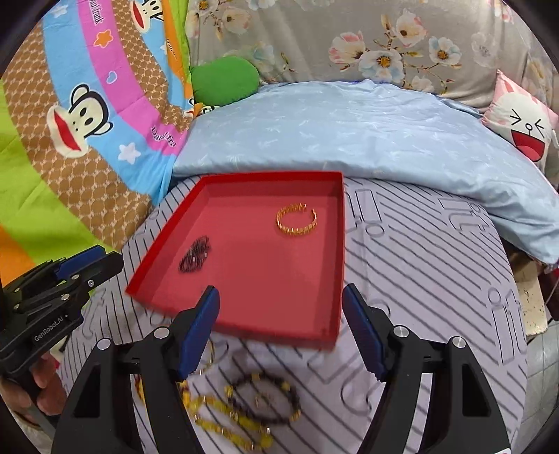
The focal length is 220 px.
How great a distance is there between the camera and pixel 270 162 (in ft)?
1.262

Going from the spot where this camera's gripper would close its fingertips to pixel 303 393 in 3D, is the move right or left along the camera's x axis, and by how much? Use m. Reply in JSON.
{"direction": "right", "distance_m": 0.020}

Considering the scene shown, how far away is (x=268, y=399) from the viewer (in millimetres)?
159

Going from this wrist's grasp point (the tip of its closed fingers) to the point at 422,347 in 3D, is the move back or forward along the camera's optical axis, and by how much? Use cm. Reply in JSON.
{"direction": "back", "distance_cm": 6.7}

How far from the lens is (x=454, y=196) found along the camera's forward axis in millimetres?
302

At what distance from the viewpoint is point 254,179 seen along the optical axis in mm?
341

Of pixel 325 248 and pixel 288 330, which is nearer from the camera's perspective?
pixel 288 330

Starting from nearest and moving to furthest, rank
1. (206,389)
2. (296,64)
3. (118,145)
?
(206,389)
(118,145)
(296,64)

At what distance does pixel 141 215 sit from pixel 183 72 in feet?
2.317

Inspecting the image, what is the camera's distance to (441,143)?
0.382 metres

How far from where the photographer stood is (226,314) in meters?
0.225

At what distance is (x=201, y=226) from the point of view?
13.24 inches

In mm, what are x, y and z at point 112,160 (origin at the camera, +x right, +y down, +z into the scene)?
(-388, -173, 364)

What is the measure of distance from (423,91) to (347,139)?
2.642 ft

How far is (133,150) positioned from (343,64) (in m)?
0.950

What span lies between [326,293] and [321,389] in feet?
0.339

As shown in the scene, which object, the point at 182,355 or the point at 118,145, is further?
the point at 118,145

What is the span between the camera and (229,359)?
19.1 cm

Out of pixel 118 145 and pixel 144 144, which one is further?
pixel 144 144

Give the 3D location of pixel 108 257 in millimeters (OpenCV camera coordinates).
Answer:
(-134, 18, 129)

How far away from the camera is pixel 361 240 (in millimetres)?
270

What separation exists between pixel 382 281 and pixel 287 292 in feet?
0.357

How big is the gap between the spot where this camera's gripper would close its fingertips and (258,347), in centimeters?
10.5

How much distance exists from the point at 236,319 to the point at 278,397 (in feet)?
0.316

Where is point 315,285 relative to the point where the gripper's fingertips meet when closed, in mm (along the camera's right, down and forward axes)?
(37, 20, 106)

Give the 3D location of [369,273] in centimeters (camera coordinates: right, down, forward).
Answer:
(10.3, 4.4, 23.5)

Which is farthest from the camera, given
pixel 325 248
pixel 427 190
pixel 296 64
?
pixel 296 64
